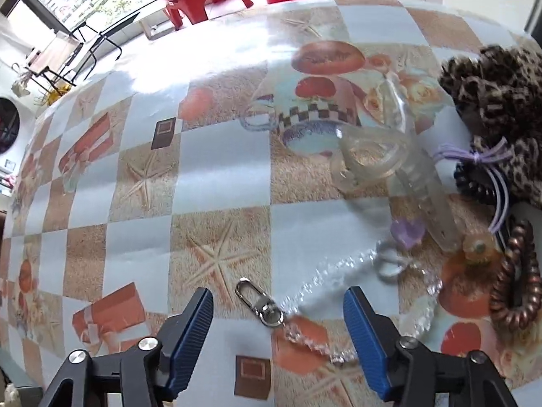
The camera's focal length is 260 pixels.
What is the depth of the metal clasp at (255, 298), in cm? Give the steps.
Real span ~ 3.3 cm
Edges: (238, 280), (281, 325)
Span in the image = sqrt((281 - 238)**2 + (325 - 280)**2) = 62 px
Distance from the camera = focal length * real span / span in the image = 260 * 3.3 / 62 = 13.8 cm
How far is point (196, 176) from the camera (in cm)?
16.3
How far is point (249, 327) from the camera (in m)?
0.132
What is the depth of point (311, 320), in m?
0.126
